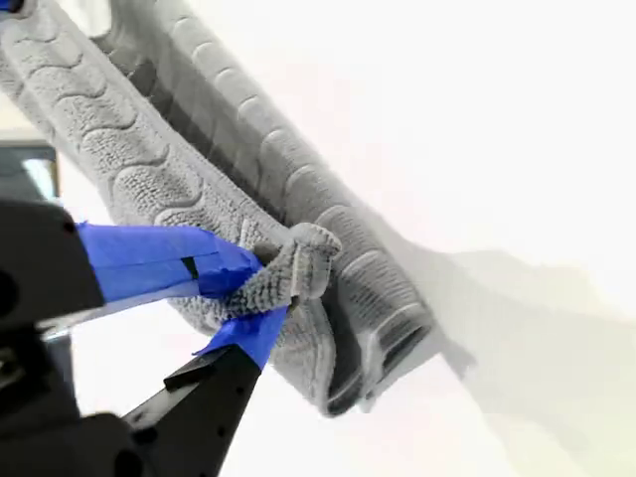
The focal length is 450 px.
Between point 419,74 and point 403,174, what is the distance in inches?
1.38

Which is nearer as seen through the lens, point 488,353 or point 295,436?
point 488,353

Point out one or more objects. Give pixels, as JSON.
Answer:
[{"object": "towel", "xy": [149, 188]}]

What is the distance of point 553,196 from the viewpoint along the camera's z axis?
134 millimetres

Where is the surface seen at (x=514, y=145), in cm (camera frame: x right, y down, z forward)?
(5.9, -2.8, 13.9)

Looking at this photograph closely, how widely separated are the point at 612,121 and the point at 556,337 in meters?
0.065

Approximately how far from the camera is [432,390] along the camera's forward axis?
6.84 inches

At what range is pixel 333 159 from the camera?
190 millimetres

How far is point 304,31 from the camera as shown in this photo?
0.192 metres

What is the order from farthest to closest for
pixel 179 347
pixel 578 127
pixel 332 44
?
pixel 179 347, pixel 332 44, pixel 578 127

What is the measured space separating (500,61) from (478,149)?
1.06 inches

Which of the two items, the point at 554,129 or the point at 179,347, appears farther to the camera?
the point at 179,347

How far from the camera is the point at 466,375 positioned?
0.162 meters

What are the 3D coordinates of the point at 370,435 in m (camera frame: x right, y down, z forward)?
(0.022, 0.088, 0.201)

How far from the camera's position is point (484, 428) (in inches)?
6.33

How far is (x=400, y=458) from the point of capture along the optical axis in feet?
0.624

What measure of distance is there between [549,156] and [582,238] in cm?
2.6

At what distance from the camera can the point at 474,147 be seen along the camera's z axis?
0.147 metres
